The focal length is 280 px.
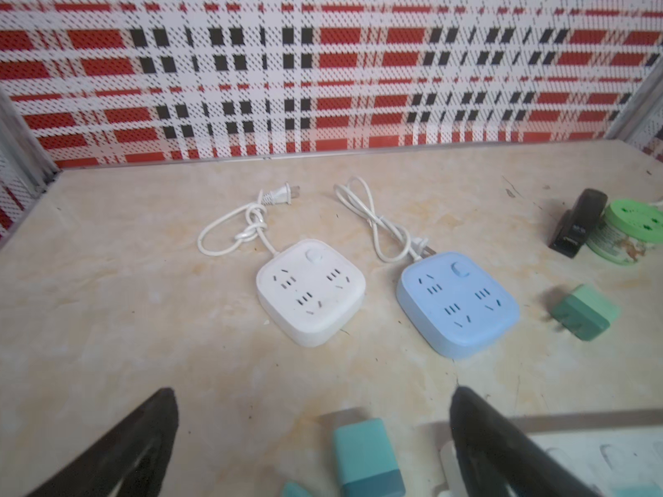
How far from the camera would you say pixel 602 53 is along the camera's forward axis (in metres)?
0.580

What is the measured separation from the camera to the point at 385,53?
49.7cm

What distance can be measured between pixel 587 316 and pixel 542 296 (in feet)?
0.157

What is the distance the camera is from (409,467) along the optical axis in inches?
8.74

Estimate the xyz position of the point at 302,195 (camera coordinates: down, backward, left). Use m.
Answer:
(-0.079, -0.443, 0.048)

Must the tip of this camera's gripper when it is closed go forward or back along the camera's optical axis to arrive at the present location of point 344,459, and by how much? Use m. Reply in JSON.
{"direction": "forward", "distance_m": 0.106}

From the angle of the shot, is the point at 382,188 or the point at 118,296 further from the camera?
the point at 382,188

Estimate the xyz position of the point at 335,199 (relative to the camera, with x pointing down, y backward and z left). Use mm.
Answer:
(-73, -443, -5)

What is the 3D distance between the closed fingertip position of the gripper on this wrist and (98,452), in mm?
58

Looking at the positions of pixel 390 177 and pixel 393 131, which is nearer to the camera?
pixel 390 177

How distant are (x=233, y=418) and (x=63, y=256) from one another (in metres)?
0.294

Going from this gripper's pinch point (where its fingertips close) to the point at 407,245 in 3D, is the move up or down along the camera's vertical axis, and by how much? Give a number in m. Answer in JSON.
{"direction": "up", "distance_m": 0.053}

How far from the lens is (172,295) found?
11.88 inches

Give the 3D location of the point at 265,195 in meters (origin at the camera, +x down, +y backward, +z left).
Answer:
(-0.072, -0.402, 0.097)

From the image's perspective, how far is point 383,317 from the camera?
0.308 meters

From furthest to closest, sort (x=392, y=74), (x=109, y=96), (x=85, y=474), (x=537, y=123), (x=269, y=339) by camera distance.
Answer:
1. (x=537, y=123)
2. (x=392, y=74)
3. (x=109, y=96)
4. (x=269, y=339)
5. (x=85, y=474)

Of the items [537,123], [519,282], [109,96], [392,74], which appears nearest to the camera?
[519,282]

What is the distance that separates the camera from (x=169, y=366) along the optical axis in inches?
9.97

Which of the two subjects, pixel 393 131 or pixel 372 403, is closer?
pixel 372 403

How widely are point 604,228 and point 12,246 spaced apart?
76.3 centimetres

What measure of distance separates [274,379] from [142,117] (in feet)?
1.548

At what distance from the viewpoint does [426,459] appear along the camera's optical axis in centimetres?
22.7

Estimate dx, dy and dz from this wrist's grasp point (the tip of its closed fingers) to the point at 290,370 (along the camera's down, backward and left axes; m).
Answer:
(0.057, -0.168, 0.032)

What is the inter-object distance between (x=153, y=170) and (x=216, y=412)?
401 mm

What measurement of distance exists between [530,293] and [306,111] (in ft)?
1.468

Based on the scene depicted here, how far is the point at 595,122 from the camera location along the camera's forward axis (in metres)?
0.677

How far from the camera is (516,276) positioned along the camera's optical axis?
0.364m
